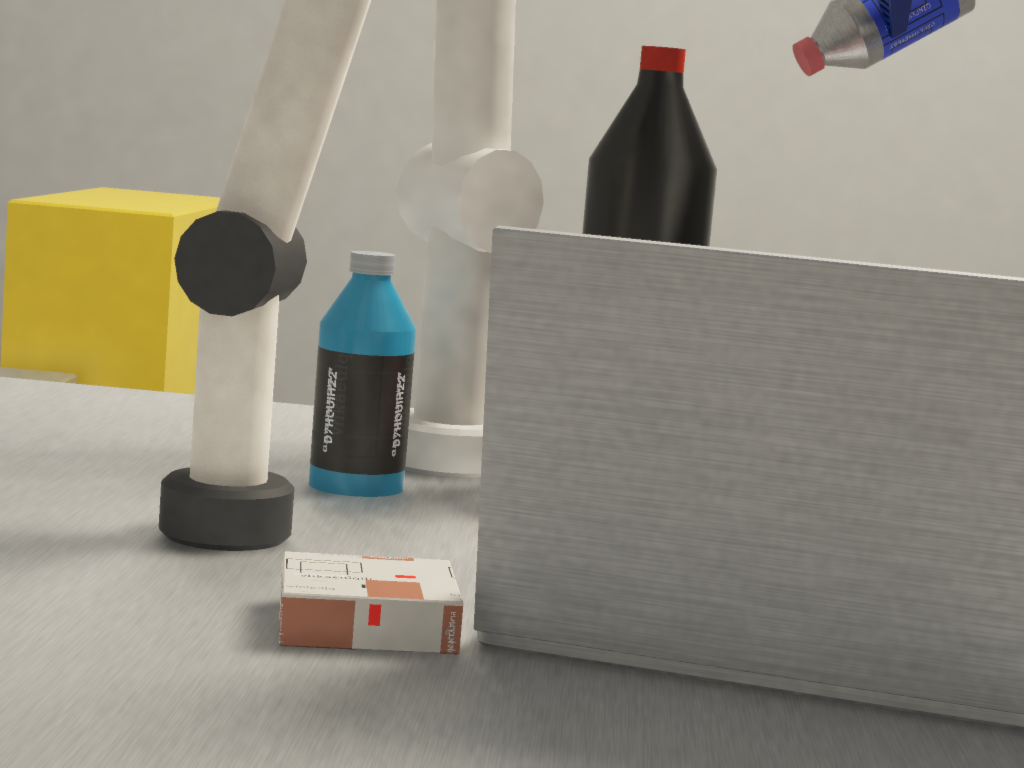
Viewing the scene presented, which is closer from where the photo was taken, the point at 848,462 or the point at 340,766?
the point at 340,766

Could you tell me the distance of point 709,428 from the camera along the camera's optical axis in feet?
2.840

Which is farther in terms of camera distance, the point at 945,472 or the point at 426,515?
the point at 426,515

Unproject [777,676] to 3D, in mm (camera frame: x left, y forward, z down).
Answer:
(-126, 888, 138)

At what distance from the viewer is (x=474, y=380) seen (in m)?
1.347

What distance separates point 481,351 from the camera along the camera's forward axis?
134.6cm

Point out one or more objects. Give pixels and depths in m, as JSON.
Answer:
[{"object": "laptop", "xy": [756, 471], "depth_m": 0.865}]

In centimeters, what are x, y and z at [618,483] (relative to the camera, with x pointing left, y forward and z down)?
(-5.0, 88.4, 4.7)

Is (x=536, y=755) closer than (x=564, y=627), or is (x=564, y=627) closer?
(x=536, y=755)

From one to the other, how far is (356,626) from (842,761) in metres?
0.242

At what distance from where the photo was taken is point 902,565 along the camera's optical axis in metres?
0.858

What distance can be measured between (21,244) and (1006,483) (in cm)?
207.4

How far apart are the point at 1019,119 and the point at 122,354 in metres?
2.544

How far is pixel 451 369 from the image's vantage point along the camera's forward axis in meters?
1.341

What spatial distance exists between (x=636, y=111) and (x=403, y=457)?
0.280 metres

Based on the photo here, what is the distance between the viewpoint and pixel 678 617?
0.893 meters

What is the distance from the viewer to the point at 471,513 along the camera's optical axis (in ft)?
4.016

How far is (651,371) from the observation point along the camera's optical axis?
2.842ft
